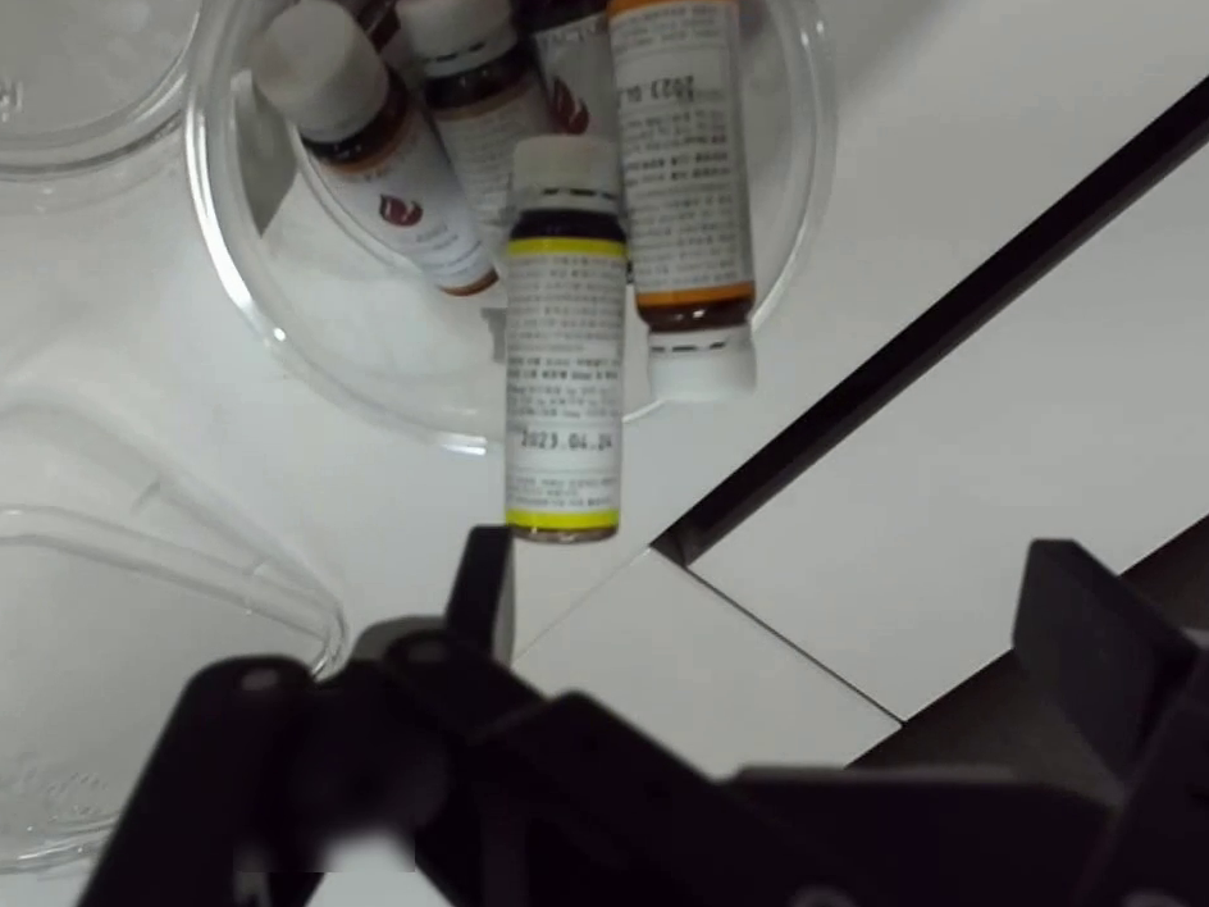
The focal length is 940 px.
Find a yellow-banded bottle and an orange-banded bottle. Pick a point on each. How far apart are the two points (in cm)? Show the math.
Yellow-banded bottle: at (562, 379), depth ≈ 18.8 cm
Orange-banded bottle: at (683, 173), depth ≈ 18.0 cm
Gap in the image plane ≈ 4.5 cm
Depth gap = 18.8 - 18.0 = 0.8 cm
Straight-line distance = √(gap in the image plane² + depth gap²) = √(4.5² + 0.8²) = 4.6 cm
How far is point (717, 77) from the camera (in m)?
0.18
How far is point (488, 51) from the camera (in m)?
0.20
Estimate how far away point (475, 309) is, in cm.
26.3
